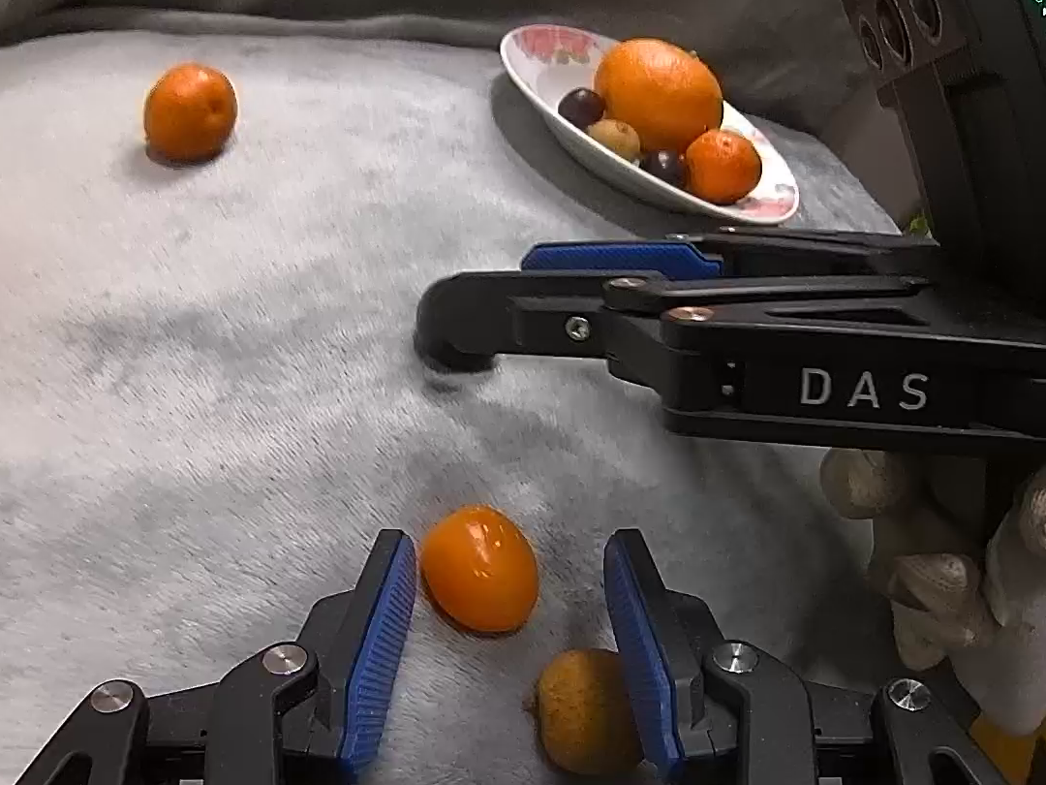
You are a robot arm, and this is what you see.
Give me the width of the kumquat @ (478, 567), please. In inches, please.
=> 1.1 in.
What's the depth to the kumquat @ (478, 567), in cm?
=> 12.1 cm.
